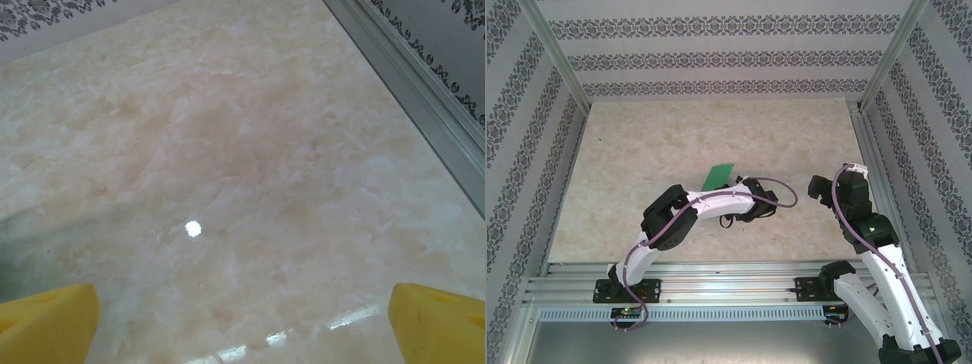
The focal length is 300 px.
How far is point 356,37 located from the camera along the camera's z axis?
0.427m

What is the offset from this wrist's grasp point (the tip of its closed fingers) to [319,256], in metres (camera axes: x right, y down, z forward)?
(0.077, 0.036, 0.204)

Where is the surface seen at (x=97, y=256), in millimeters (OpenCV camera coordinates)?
(-162, 79, 331)

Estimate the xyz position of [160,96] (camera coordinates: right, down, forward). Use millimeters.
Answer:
(-118, -127, 427)

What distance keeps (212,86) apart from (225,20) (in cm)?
14.4

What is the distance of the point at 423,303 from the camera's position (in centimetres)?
7.7

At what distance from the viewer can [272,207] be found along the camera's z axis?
327mm

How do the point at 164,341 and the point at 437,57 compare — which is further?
the point at 437,57

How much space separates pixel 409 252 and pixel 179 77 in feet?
1.219

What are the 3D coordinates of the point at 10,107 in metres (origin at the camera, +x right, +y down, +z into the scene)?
(-0.364, -0.122, 0.462)

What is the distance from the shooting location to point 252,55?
438 mm

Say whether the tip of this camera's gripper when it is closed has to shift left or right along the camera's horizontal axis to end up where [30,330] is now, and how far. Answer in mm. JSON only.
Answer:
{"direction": "left", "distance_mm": 48}

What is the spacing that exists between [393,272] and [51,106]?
1.666 ft

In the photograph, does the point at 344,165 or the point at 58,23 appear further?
the point at 58,23

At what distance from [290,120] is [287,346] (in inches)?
9.95

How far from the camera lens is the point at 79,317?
8.4 cm

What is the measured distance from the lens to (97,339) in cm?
29.2

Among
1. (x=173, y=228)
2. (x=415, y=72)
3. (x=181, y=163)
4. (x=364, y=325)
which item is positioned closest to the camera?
(x=364, y=325)

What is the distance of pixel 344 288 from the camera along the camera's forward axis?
0.281m

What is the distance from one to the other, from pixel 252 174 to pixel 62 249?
236 millimetres

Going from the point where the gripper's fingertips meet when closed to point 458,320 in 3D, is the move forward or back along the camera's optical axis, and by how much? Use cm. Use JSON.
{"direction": "back", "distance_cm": 2.7}

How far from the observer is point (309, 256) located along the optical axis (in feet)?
0.979

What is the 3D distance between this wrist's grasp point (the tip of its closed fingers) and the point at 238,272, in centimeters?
21.5

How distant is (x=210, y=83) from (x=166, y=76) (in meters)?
0.072

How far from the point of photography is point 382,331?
0.855 ft

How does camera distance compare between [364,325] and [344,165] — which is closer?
[364,325]

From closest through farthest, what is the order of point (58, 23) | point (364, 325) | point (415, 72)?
point (364, 325), point (415, 72), point (58, 23)
